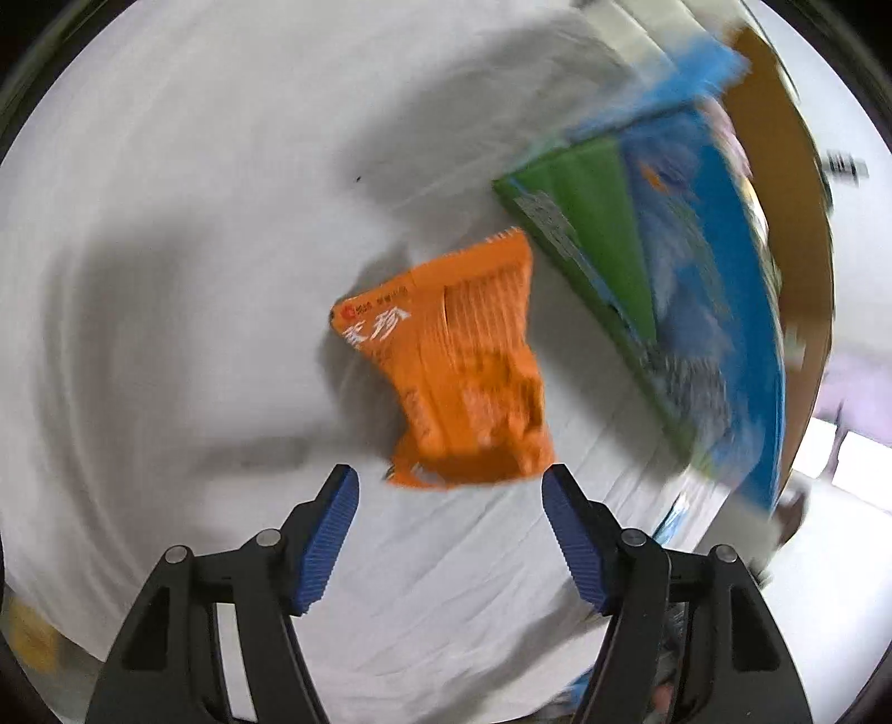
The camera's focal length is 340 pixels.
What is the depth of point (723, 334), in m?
0.113
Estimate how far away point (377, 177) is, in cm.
11.3
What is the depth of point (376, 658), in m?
0.179
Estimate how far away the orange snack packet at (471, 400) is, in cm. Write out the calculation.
Physical span ~ 8.6 cm
Edge pixels: (422, 263), (502, 483)
Span in the image = sqrt((502 - 422)**2 + (483 - 263)**2) = 234 px
Depth = focal length * physical span / span in the image = 340 * 8.6 / 234 = 12.5 cm
